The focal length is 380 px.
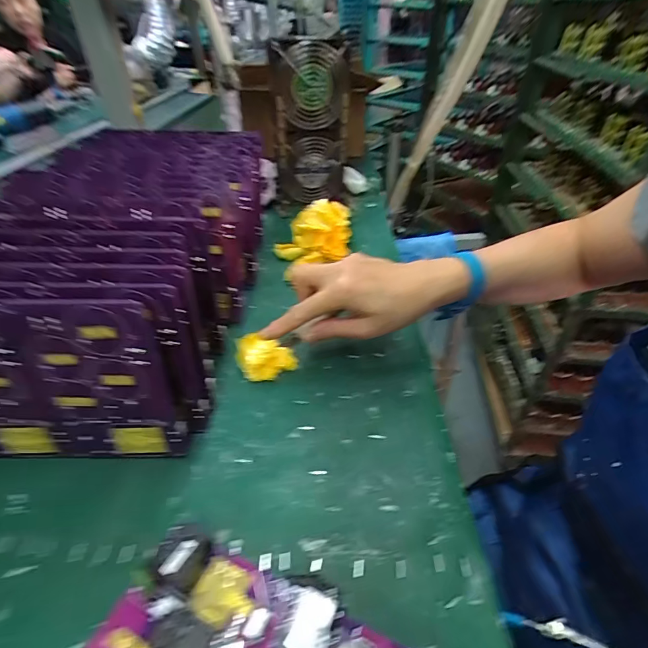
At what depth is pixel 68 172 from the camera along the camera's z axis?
1.445 ft

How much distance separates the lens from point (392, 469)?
28.9cm

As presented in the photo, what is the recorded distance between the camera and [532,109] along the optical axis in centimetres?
103.6

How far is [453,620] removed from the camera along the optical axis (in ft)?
0.706

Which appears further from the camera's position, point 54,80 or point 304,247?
point 54,80

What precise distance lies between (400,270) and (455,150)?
146.9 cm

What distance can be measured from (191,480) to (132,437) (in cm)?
5.4

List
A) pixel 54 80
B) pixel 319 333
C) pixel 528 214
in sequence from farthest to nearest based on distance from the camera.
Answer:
pixel 54 80
pixel 528 214
pixel 319 333

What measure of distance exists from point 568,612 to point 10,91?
2.326 meters

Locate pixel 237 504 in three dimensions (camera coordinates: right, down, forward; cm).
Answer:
(-6.1, 12.7, 26.8)

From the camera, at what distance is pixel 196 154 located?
1.650 feet

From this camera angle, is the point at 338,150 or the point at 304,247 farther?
the point at 338,150

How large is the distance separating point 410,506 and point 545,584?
0.441ft

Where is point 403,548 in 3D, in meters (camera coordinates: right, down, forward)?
(0.051, 0.144, 0.244)

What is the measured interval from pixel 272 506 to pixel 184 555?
0.064m

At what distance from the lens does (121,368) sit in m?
0.247

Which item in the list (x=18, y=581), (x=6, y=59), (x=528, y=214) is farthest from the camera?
(x=6, y=59)

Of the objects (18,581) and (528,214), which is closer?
(18,581)

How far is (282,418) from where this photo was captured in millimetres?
326

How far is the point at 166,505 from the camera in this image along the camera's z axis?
26.8 centimetres

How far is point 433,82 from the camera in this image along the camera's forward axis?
5.485 ft

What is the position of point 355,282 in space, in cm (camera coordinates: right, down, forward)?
(2.6, -3.5, 32.2)

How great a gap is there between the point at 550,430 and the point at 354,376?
807mm
